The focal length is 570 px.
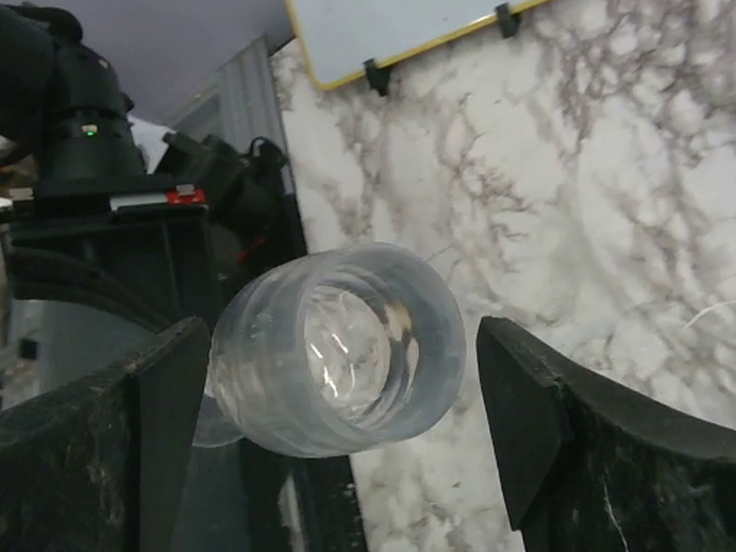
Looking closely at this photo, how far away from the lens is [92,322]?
0.794 metres

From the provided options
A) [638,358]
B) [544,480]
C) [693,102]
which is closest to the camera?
[544,480]

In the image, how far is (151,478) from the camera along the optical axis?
0.108 meters

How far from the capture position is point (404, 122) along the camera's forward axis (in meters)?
0.592

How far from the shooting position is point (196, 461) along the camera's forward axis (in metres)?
0.605

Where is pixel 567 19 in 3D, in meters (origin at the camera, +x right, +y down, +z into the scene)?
(0.186, -0.239, 0.520)

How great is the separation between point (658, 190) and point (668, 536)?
42.5 centimetres

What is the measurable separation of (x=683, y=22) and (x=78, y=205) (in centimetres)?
47.4

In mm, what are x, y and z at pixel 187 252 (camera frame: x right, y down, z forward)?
(-101, -13, 318)

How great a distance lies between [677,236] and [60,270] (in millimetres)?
402

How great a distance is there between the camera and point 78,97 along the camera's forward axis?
0.323 meters

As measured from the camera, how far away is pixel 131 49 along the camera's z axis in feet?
2.486

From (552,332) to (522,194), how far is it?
0.410 feet

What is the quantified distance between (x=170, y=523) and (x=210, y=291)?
0.208 m

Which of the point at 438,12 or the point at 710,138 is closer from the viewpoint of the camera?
the point at 710,138

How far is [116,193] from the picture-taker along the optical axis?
298 millimetres

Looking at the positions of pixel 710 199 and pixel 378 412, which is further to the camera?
pixel 710 199

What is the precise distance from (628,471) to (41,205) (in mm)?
292

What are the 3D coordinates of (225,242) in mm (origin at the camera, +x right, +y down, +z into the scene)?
(-167, -39, 665)

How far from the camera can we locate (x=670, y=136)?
0.436 m

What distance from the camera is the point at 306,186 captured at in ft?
2.120

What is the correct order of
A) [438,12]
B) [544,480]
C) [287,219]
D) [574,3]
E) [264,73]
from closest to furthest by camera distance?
1. [544,480]
2. [574,3]
3. [438,12]
4. [287,219]
5. [264,73]
